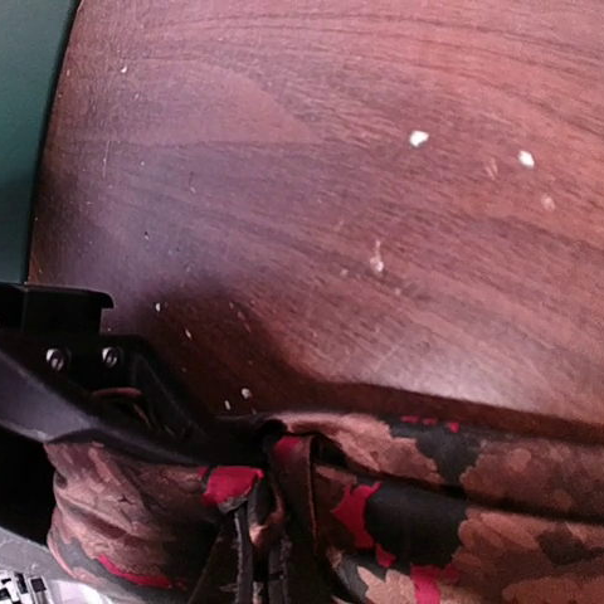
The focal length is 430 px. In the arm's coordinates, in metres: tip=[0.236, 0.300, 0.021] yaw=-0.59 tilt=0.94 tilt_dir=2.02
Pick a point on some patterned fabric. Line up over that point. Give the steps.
Patterned fabric: at (365, 508)
Where the gripper would land: (302, 510)
Offset right in the picture ≈ 0.027 m
Offset up in the picture ≈ 0.013 m
Picture right, in the arm's axes = (cos(yaw), sin(yaw)) = (cos(-0.59), sin(-0.59)) = (0.831, -0.556)
Picture up, in the arm's axes = (-sin(yaw), cos(yaw)) = (0.556, 0.831)
Move = offset right · picture right + offset up · picture up = 0.027 · (0.831, -0.556) + 0.013 · (0.556, 0.831) = (0.030, -0.004) m
Target = tip + move = (0.236, 0.300) + (0.030, -0.004) = (0.266, 0.296) m
Distance to move = √(0.030² + (-0.004)²) = 0.030 m
Lined up before moving (within 0.02 m)? 0.030 ≥ 0.02, so no
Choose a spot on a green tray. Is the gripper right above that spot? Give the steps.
Green tray: at (10, 57)
Where the gripper would land: (302, 510)
Offset right in the picture ≈ -0.227 m
Offset up in the picture ≈ 0.237 m
Picture right, in the arm's axes = (cos(yaw), sin(yaw)) = (cos(-0.59), sin(-0.59)) = (0.831, -0.556)
Picture up, in the arm's axes = (-sin(yaw), cos(yaw)) = (0.556, 0.831)
Move = offset right · picture right + offset up · picture up = -0.227 · (0.831, -0.556) + 0.237 · (0.556, 0.831) = (-0.057, 0.323) m
Target = tip + move = (0.236, 0.300) + (-0.057, 0.323) = (0.179, 0.623) m
Distance to move = √((-0.057)² + 0.323²) = 0.328 m
Lined up (within 0.02 m)? 0.328 ≥ 0.02, so no
